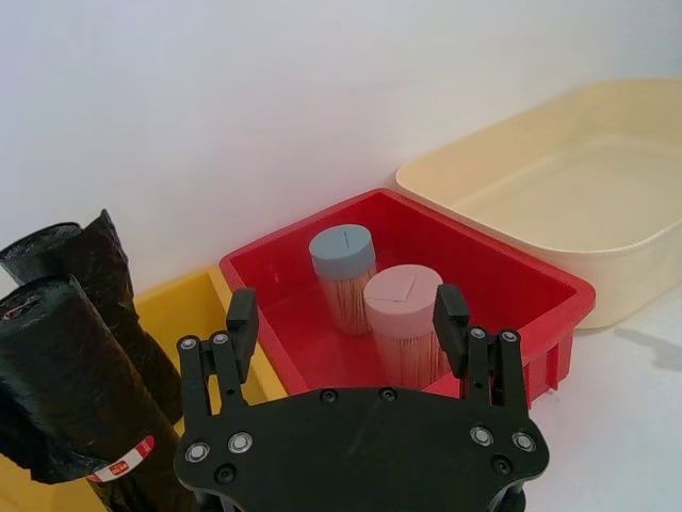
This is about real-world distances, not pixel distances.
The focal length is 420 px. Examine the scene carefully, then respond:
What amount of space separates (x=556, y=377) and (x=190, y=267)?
311mm

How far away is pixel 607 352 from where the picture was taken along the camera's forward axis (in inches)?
11.52

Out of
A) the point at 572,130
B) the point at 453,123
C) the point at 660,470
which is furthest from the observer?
the point at 572,130

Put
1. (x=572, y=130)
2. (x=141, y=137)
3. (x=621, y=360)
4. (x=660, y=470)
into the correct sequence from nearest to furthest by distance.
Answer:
(x=660, y=470) < (x=621, y=360) < (x=141, y=137) < (x=572, y=130)

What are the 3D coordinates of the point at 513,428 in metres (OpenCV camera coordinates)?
(0.044, 0.044, 0.107)

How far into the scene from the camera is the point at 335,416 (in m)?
0.11

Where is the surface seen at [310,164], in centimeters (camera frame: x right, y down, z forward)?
(-2.9, -9.0, 40.9)

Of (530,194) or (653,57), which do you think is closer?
(530,194)

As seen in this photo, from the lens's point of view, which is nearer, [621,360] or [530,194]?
[621,360]

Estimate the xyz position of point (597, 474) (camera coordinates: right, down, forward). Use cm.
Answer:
(14.7, 12.4, 23.7)

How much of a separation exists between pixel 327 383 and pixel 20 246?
221 millimetres

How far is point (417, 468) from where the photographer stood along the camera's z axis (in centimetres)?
9.7

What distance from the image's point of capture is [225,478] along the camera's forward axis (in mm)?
97

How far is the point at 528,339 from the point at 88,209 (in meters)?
0.33

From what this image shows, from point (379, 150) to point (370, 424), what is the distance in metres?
0.37

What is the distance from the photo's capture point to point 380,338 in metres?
0.27

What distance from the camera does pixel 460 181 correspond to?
1.619 ft

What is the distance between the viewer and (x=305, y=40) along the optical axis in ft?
1.19

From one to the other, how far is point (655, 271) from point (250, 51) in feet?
1.16

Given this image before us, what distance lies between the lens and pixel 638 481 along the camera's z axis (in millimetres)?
229

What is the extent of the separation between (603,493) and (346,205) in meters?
0.30

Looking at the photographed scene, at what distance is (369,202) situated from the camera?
428mm

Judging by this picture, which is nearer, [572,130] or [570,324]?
[570,324]
